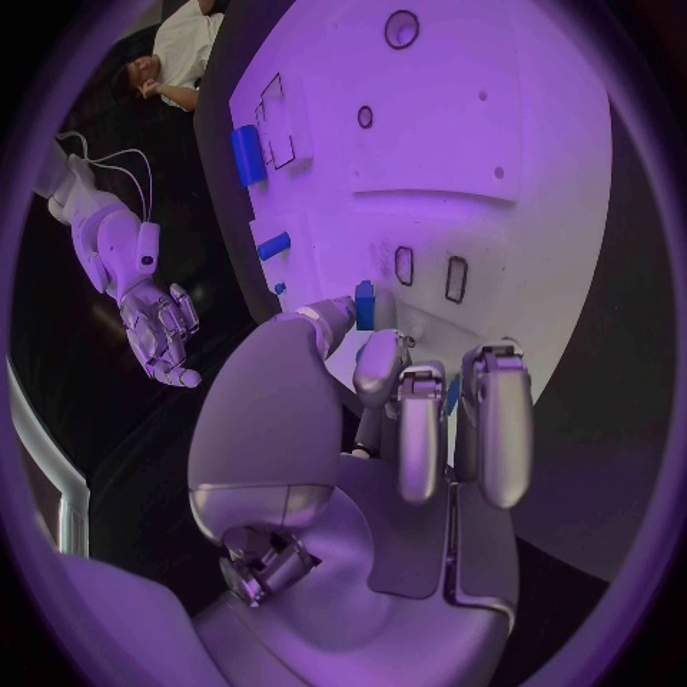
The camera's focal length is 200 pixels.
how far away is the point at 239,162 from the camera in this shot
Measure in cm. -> About 17.2 cm.
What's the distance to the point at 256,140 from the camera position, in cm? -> About 16.6 cm.
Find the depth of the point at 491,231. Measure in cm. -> About 8.2 cm.
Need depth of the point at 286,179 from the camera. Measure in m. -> About 0.180 m.
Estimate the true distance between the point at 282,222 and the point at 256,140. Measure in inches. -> About 3.6 in.
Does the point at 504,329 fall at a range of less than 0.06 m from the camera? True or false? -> False.
